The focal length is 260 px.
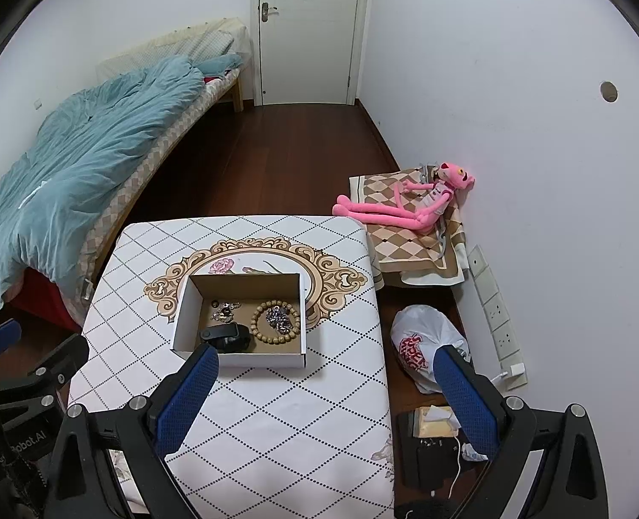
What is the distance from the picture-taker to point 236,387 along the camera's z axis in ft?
1.086

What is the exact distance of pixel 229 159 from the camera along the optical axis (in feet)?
4.958

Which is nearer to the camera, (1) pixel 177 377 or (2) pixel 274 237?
(1) pixel 177 377

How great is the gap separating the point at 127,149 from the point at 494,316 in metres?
1.227

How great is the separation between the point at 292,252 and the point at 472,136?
2.267 feet

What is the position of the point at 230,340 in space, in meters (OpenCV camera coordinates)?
(-0.125, 0.111, 0.336)

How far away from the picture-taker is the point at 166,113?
80.3 cm

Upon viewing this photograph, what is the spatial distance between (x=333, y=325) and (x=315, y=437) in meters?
0.176

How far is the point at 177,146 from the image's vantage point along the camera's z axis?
5.427 feet

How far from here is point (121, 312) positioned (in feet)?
1.263

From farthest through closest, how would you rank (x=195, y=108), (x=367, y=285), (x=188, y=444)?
(x=195, y=108) → (x=367, y=285) → (x=188, y=444)

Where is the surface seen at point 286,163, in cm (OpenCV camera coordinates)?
(-19.7, -57.2, 148.0)

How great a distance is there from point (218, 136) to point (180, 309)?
1.814m

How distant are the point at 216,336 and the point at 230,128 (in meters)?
1.963

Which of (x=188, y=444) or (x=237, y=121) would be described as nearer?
(x=188, y=444)

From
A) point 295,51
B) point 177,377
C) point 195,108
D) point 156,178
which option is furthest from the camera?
point 295,51

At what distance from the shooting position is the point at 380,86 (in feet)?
4.955

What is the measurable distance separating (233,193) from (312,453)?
126.8 centimetres

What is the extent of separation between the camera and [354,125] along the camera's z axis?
188.3 cm

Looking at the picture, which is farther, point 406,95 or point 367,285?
point 406,95

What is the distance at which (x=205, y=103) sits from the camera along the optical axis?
46.16 inches

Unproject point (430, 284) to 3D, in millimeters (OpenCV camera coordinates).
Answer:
(339, 74, 750)

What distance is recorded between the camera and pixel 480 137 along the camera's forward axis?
63.0 centimetres
